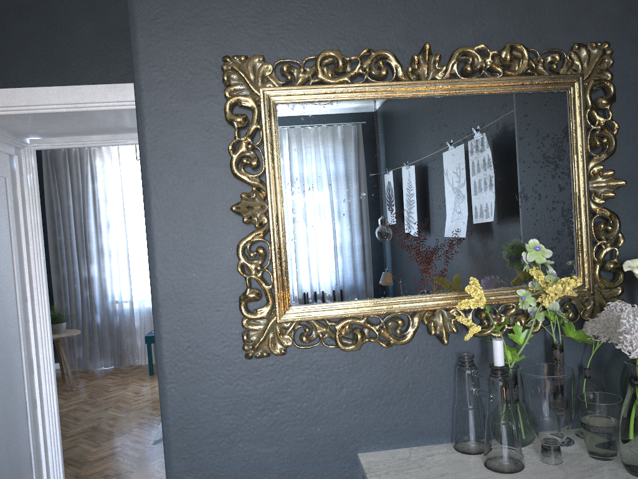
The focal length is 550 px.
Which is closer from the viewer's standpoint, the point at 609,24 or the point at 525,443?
the point at 525,443

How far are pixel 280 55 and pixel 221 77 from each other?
0.16 meters

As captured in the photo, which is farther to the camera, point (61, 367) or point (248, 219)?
point (61, 367)

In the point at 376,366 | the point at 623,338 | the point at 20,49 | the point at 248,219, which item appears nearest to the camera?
the point at 623,338

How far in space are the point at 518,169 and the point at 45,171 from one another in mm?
6619

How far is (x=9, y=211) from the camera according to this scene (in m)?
3.14

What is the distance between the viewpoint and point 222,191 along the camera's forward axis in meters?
1.42

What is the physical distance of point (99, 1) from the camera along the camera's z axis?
2460 millimetres

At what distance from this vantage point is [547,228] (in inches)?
58.9

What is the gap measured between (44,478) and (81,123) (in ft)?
6.93

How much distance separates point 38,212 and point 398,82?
2.72 meters

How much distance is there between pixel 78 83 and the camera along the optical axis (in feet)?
8.08

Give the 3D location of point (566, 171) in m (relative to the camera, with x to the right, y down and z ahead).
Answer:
(0.67, -0.21, 1.50)

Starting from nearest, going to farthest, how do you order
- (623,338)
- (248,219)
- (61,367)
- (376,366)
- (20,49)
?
(623,338), (248,219), (376,366), (20,49), (61,367)

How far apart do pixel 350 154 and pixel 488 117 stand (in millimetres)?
384

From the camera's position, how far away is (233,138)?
1.42 m

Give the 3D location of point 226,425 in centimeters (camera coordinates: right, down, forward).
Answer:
(-24, 46, 144)

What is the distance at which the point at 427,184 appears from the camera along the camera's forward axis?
1.46 m

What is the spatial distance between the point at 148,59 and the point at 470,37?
845 mm

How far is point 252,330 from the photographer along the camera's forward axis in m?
1.42

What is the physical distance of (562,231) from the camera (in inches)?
59.1

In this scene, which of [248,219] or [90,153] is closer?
[248,219]

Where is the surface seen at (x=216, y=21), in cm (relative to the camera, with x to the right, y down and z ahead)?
(-26, -58, 141)
